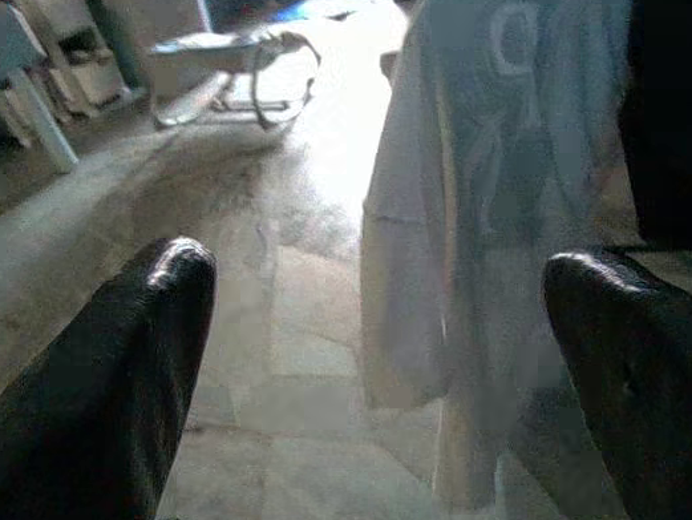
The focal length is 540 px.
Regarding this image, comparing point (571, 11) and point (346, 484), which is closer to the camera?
point (571, 11)

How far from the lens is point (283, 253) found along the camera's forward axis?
4.263 ft

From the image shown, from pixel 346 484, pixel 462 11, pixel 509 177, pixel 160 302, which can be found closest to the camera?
pixel 160 302

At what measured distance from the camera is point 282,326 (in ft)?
3.664

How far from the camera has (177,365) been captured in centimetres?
8.0

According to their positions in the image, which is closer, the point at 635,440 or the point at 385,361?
the point at 635,440

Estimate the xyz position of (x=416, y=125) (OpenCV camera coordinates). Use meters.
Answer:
(0.061, -0.117, 0.462)

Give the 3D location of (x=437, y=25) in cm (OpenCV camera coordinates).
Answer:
(7.4, -19.0, 42.6)

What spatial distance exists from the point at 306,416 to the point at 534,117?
648mm

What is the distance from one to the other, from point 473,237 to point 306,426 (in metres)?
0.538

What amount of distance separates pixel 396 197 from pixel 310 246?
83.1 centimetres

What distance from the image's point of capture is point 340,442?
90.2cm

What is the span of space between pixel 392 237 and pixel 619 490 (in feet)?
1.401

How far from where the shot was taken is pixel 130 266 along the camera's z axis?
8.3 centimetres

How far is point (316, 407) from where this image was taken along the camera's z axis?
3.144ft

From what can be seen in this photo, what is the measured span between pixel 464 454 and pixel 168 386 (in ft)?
2.154

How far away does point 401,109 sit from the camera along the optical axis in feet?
1.493

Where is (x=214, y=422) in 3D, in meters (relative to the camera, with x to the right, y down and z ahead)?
(-0.234, 0.288, 0.969)

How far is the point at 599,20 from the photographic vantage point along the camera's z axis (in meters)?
0.493

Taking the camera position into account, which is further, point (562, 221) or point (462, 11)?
point (562, 221)

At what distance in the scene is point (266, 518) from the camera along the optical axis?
835 mm

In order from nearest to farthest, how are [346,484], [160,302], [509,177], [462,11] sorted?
[160,302] → [462,11] → [509,177] → [346,484]

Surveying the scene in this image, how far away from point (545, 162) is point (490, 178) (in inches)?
2.80
